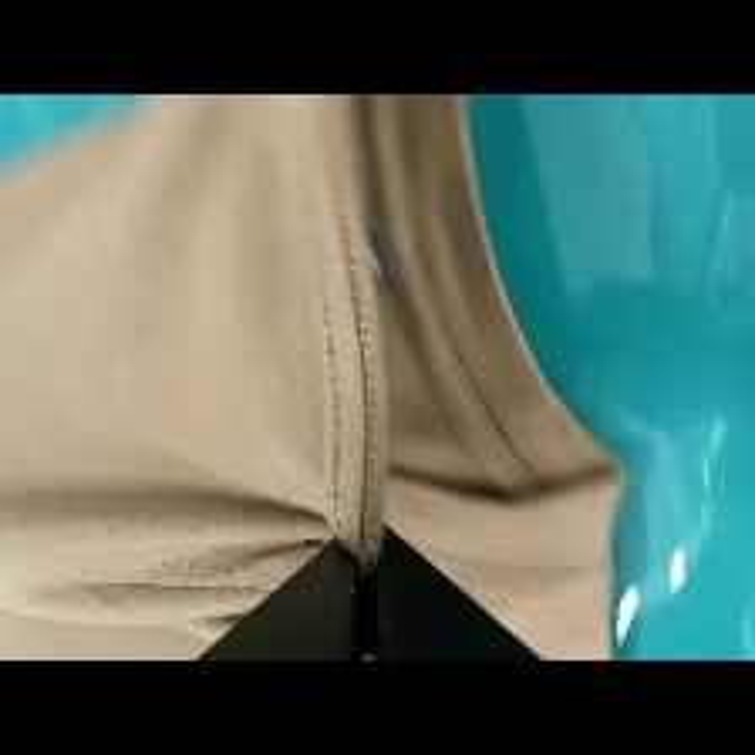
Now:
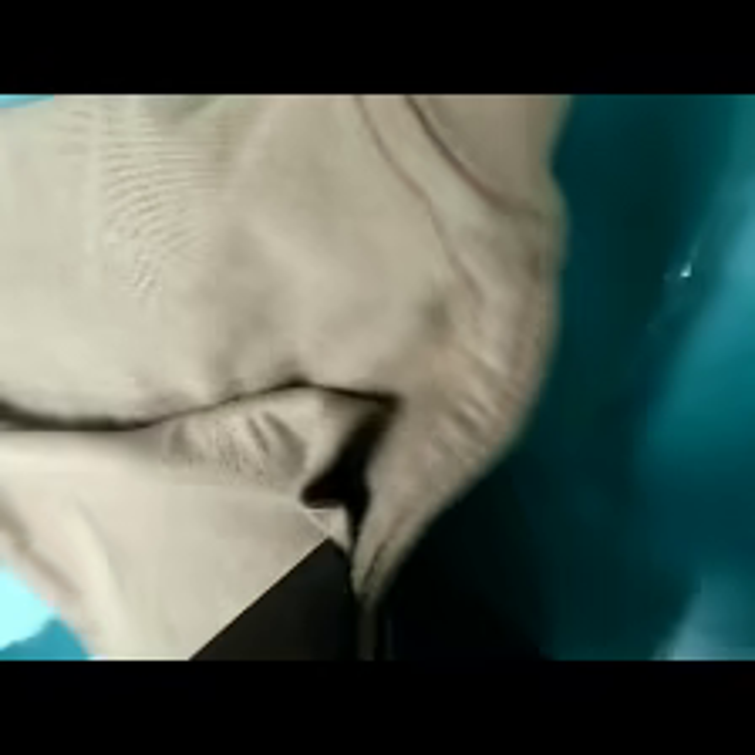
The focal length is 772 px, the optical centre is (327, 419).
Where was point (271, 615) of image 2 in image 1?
on the gripper
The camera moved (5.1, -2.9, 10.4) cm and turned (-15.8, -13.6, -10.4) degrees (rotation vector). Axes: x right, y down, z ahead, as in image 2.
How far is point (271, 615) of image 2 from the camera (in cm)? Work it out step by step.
In image 1: it moves with the camera, so can't triangulate
Depth ~ 11.9 cm
